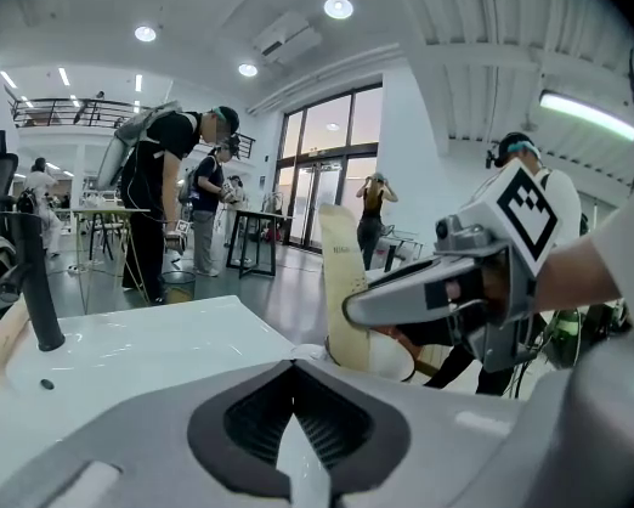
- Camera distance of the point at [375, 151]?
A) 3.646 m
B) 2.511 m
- A
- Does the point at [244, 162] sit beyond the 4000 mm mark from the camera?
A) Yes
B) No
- A
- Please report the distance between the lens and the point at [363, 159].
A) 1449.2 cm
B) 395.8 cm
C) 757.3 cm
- B
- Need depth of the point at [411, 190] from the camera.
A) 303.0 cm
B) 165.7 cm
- A
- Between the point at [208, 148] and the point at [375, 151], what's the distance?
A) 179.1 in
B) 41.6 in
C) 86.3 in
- A
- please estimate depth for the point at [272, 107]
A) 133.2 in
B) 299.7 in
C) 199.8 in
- C
